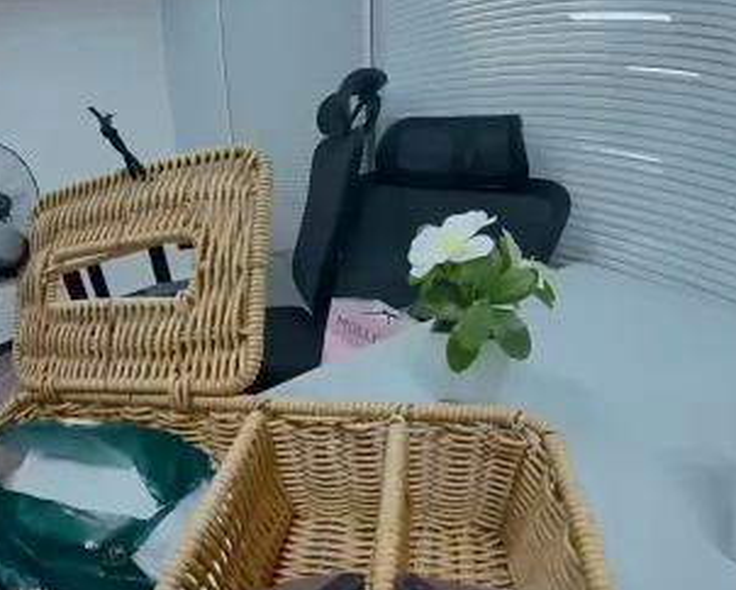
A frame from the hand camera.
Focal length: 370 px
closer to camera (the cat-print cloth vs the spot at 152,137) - No cat-print cloth visible
green packet (x, y) - 76,513
3D distance between the spot at 534,581 and the spot at 205,257 - 21.5 centimeters
